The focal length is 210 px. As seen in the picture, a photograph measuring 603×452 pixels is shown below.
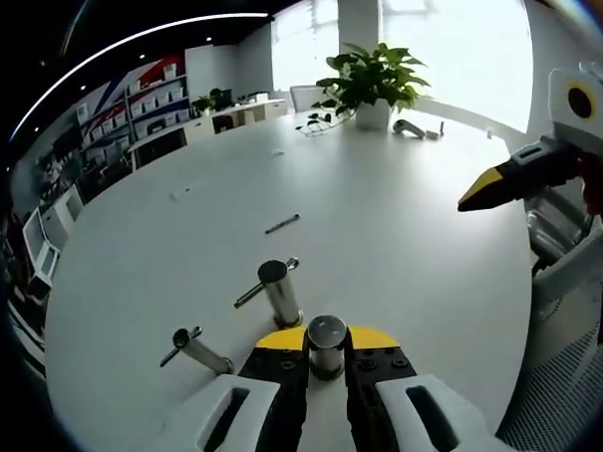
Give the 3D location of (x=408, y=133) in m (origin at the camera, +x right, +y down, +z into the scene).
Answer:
(0.392, -0.355, 0.669)

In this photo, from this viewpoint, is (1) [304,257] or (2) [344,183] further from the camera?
(2) [344,183]

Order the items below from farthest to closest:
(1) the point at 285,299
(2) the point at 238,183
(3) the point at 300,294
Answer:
1. (2) the point at 238,183
2. (3) the point at 300,294
3. (1) the point at 285,299

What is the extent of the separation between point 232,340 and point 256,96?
12.397 ft

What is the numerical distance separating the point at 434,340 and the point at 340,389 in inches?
3.46

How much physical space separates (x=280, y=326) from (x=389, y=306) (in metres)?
0.097

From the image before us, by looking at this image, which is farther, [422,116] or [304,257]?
[422,116]

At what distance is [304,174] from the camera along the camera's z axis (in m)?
0.395

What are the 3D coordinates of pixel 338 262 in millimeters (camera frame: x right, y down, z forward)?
(38, 38, 215)

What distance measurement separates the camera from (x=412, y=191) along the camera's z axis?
1.050ft

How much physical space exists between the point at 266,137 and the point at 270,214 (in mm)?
485

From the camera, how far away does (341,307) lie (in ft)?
0.569

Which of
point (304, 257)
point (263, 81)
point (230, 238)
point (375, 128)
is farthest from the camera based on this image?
point (263, 81)

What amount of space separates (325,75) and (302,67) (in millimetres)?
532

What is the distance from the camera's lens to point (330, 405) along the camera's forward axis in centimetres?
10.7

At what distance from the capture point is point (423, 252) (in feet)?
0.696

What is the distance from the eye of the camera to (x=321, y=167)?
415mm

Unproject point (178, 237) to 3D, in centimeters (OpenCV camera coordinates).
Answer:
(-18.4, 1.5, 27.8)

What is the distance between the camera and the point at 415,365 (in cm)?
11.9

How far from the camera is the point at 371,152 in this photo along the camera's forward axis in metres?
0.479

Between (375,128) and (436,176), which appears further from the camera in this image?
(375,128)

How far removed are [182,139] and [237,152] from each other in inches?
97.48

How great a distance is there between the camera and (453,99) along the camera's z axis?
4.806 feet
